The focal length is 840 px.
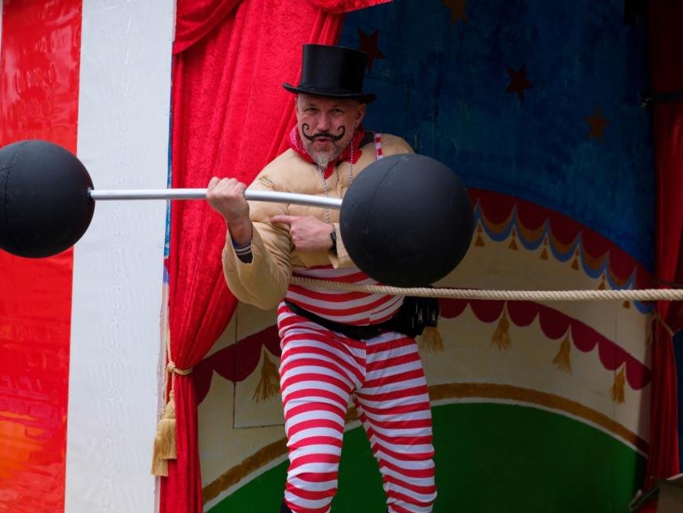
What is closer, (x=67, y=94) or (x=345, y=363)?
(x=345, y=363)

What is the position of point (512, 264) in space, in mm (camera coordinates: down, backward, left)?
(41, -4086, -834)

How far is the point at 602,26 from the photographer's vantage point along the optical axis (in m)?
4.49

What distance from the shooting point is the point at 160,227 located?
296 cm

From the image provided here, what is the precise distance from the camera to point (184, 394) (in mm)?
2851

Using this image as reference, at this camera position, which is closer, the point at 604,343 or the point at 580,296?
the point at 580,296

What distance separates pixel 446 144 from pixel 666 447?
2.19 meters

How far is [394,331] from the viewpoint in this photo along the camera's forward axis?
268 cm

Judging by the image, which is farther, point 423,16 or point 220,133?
point 423,16

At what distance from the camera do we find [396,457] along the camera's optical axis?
2.59 m

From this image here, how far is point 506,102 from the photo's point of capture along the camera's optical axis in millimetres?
4035

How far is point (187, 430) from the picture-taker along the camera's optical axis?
2.84 metres

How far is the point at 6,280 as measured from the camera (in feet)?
12.0

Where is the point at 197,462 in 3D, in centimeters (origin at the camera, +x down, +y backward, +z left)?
(70, -286, 49)

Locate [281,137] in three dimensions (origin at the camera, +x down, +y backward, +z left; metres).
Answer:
(-0.38, -2.71, 0.19)

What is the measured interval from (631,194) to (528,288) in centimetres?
103

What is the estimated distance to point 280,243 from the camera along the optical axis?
2503 millimetres

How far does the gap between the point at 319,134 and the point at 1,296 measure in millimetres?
1916

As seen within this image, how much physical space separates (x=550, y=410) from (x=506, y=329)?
1.80 feet

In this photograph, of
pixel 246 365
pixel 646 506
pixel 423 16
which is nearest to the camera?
pixel 246 365

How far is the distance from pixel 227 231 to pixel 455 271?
1.76 meters

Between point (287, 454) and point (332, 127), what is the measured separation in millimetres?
1338

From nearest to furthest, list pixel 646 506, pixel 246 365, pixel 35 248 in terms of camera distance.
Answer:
pixel 35 248 → pixel 246 365 → pixel 646 506
